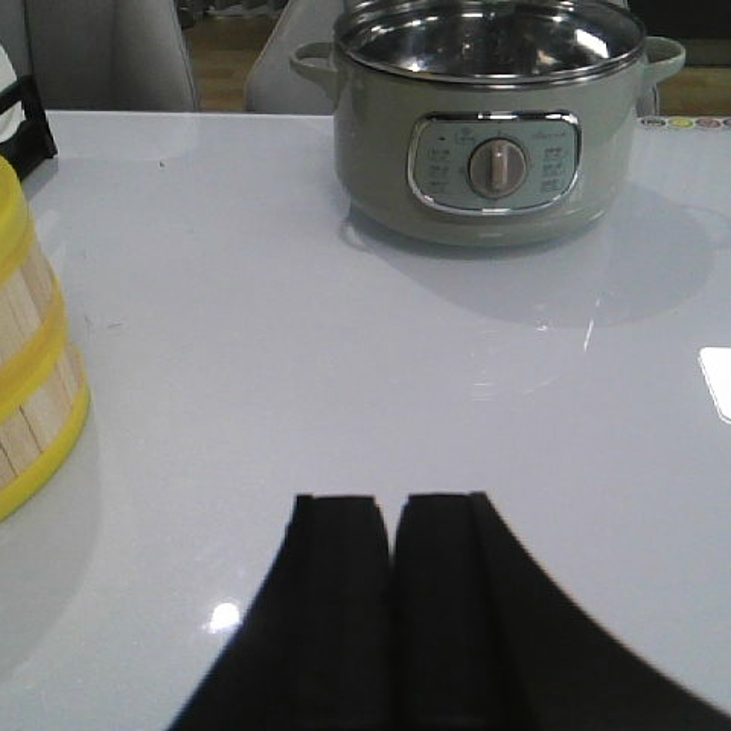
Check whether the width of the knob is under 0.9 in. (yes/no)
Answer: no
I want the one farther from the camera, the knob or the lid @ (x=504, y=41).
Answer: the lid
